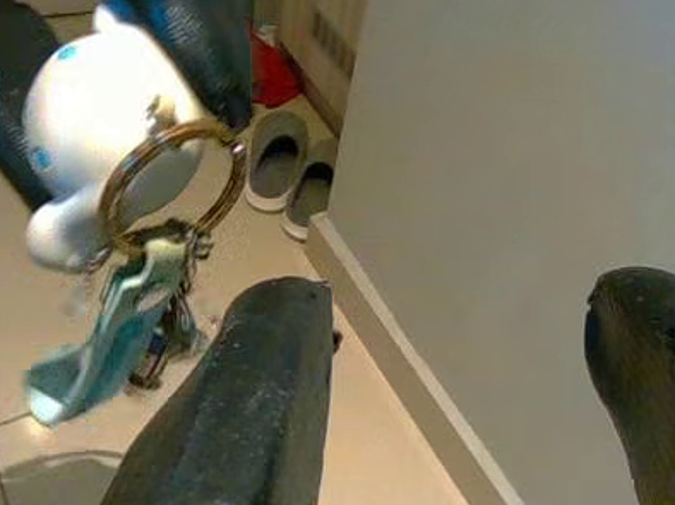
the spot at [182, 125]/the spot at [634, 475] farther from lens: The spot at [182, 125]
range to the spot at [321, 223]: 107.0 cm
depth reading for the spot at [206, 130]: 11.4 cm
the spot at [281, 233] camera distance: 116.2 cm
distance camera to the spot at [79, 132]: 10.6 cm
